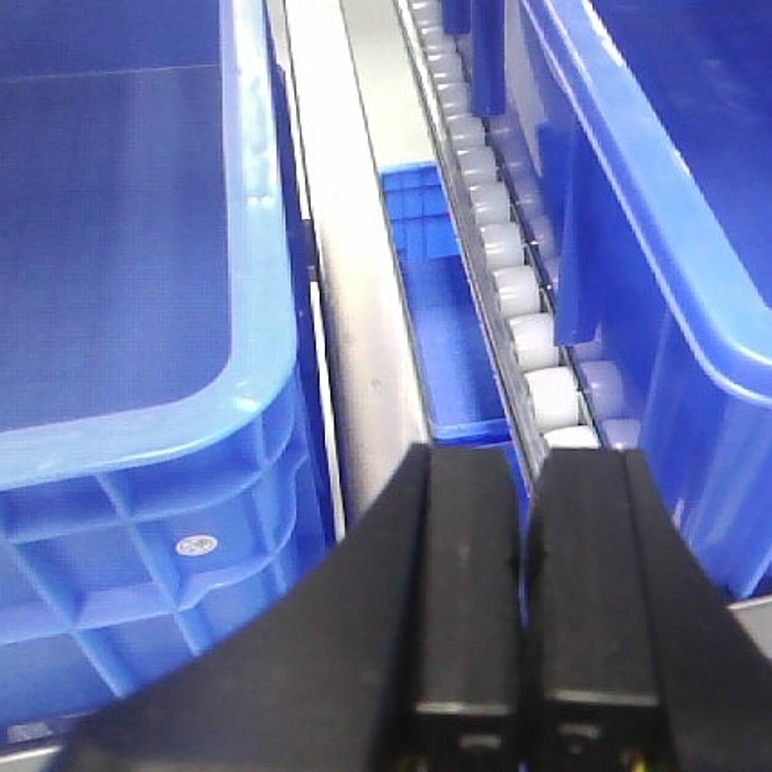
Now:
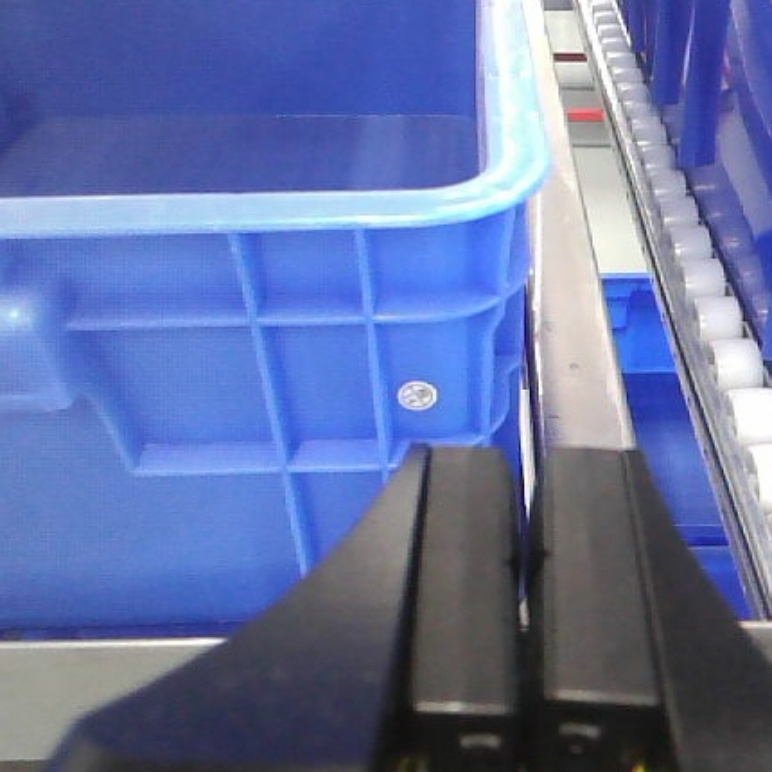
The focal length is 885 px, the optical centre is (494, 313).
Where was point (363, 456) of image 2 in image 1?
[150, 603]
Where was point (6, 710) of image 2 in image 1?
out of view
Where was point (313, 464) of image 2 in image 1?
[99, 620]
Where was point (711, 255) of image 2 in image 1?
[510, 216]
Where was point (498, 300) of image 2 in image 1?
[262, 474]
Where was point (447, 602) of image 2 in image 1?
moved
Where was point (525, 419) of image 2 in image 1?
[330, 446]
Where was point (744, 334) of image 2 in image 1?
[541, 308]
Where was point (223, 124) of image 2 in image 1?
out of view
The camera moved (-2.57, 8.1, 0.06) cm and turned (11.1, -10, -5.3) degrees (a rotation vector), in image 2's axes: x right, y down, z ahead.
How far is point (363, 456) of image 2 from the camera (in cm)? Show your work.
Same point in image 1: (150, 603)
Lens distortion: small
Without the rotation = (150, 603) rotated by (-11.1, 10, 5.3) degrees = (265, 757)
Disparity in y = 757 - 456 = 301 px
Pixels from centre = 757 - 313 = 444 px
Depth = (focal length · move down - pixels from centre · move ahead) / disparity = (885 · 8.1 - 444 · 0.06) / 301 = (7168.5 - 26.64) / 301 = 7141.86 / 301 = 23.7 cm
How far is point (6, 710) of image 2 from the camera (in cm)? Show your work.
Same point in image 1: out of view, so can't triangulate
Estimated depth ≈ 28.0 cm
